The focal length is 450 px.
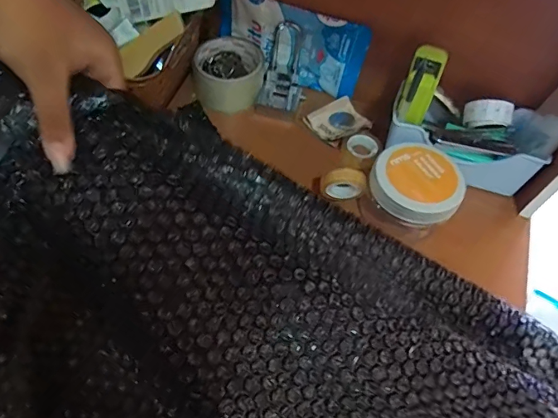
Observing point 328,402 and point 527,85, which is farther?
point 527,85

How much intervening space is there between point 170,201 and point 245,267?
0.069m

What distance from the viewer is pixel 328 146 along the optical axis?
1.778ft

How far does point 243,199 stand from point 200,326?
0.374 ft

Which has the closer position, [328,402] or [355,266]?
[328,402]

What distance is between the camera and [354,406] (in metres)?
0.313

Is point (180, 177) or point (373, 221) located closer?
point (180, 177)

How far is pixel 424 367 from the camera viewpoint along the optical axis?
0.329m

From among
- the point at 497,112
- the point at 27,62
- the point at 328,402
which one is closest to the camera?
the point at 27,62

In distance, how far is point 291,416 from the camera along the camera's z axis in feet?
0.963

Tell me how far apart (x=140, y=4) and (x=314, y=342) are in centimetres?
43.5

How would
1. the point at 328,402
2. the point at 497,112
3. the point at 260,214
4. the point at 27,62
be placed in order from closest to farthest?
the point at 27,62
the point at 328,402
the point at 260,214
the point at 497,112

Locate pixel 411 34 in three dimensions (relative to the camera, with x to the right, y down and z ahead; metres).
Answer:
(0.145, -0.192, 0.507)

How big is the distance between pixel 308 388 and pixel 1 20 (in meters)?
0.301

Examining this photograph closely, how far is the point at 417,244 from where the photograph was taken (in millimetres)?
481

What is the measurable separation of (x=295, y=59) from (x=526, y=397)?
424 mm

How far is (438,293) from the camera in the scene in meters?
0.392

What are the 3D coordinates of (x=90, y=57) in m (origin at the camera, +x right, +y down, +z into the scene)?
(-0.130, -0.105, 0.304)

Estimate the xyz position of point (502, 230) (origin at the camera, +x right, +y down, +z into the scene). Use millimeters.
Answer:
(239, 24, 494)

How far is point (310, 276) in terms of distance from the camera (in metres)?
0.323

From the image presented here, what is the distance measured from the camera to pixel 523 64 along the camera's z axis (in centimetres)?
49.6

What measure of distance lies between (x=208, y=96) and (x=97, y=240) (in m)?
0.288

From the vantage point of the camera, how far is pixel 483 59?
50.8cm
